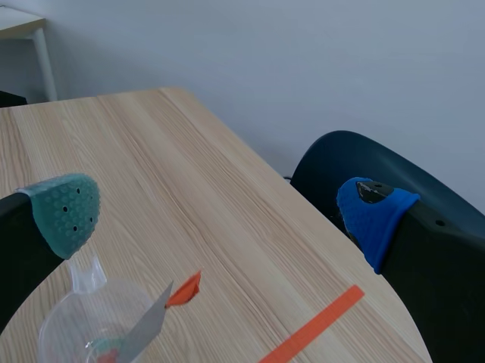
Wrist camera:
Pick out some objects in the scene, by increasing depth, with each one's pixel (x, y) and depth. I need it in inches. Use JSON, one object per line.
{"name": "orange paper piece", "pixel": [189, 289], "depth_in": 7.9}
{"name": "grey paper strip", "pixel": [150, 325], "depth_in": 9.5}
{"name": "clear plastic cup", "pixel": [93, 320], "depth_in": 13.4}
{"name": "orange strip", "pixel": [287, 350], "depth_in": 14.0}
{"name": "dark blue chair", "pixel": [336, 157], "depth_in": 25.5}
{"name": "white table", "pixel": [14, 23], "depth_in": 39.4}

